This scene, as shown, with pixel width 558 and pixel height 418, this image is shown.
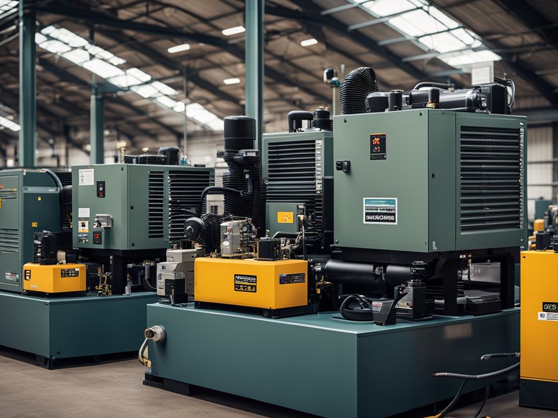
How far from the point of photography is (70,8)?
45.0 ft

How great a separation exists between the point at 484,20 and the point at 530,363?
995 centimetres

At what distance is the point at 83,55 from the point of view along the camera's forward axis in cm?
1724

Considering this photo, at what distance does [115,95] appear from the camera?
18848 millimetres

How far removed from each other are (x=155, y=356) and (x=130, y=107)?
17.0m

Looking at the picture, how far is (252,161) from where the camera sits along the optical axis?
4813 mm

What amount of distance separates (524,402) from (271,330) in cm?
154

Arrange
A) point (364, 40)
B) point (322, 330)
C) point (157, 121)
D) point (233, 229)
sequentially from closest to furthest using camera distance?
point (322, 330) → point (233, 229) → point (364, 40) → point (157, 121)

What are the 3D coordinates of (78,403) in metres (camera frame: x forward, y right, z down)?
(4.39, -1.22, 1.19)

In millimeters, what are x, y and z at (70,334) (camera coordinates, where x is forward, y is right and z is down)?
(5442, -1583, 953)

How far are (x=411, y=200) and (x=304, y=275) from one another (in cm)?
76

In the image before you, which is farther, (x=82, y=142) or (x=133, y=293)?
(x=82, y=142)

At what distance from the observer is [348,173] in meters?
4.20

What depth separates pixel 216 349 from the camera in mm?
4276

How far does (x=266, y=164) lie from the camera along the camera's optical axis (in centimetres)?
490

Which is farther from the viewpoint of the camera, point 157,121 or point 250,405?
point 157,121

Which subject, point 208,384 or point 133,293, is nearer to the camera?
point 208,384

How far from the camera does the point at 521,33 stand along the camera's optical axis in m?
13.0

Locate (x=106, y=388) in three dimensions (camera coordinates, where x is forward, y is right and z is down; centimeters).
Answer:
(478, -115, 119)

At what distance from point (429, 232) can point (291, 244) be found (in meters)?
1.03

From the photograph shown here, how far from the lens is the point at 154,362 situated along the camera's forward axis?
4726 mm

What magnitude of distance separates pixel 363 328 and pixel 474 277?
1695mm

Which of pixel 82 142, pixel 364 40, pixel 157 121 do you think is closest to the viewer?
pixel 364 40
